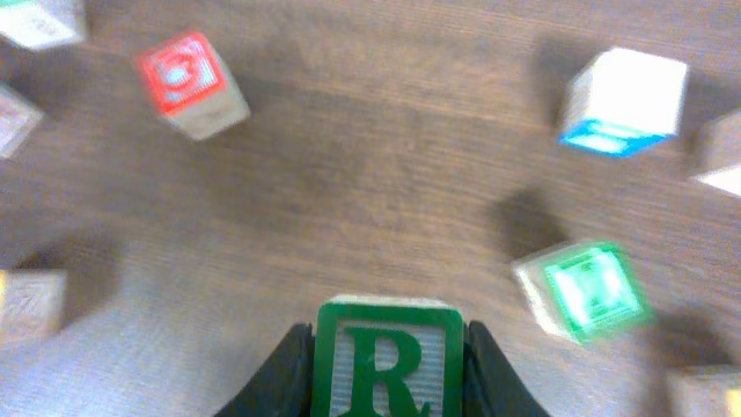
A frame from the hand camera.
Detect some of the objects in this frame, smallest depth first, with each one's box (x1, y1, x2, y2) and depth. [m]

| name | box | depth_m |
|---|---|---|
| green and white block | [311, 295, 464, 417] | 0.073 |
| wooden toy block | [513, 241, 652, 343] | 0.143 |
| blue and white block | [560, 47, 688, 158] | 0.154 |
| wooden toy block | [139, 32, 250, 140] | 0.162 |
| wooden toy block | [0, 270, 66, 350] | 0.166 |
| wooden toy block | [694, 110, 741, 196] | 0.168 |

